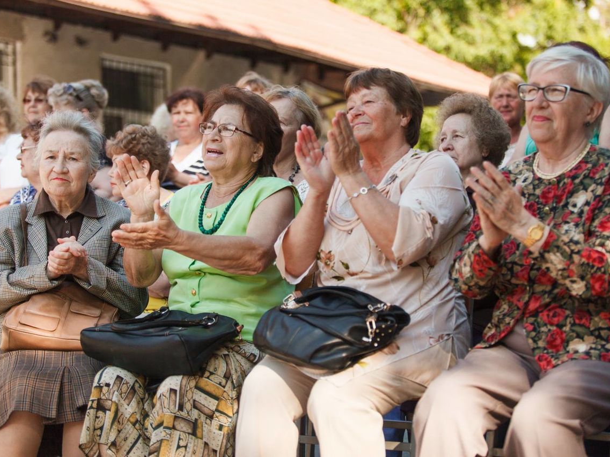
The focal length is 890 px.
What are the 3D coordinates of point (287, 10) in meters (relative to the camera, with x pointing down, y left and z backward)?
(-3.28, 0.27, -13.31)

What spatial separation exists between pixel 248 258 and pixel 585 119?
154 cm

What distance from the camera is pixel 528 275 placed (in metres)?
3.37

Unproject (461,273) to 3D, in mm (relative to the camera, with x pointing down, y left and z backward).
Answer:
(175, -607, -3432)

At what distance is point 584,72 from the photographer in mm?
3412

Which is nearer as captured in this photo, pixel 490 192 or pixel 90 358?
pixel 490 192

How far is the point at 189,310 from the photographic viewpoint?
4089 mm

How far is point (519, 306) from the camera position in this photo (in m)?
3.43

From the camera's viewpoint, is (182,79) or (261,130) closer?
(261,130)

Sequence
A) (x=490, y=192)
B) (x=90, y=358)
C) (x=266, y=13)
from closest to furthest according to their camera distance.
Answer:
(x=490, y=192) < (x=90, y=358) < (x=266, y=13)

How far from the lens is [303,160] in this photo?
377cm

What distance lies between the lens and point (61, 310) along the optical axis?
423 cm

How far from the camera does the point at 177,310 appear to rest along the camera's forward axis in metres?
4.00

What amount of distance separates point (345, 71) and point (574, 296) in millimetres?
9453

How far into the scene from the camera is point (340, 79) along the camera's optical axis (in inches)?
497

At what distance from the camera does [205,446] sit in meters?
3.68

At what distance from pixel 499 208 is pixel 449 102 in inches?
72.5

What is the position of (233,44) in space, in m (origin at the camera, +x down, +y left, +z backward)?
(-2.42, 0.94, -11.61)

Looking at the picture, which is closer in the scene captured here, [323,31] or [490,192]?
[490,192]

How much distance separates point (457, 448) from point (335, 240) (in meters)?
1.07

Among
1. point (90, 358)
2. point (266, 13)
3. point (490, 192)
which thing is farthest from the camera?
point (266, 13)

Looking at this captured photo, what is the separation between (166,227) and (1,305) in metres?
1.07

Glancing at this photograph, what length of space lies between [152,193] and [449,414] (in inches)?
66.2
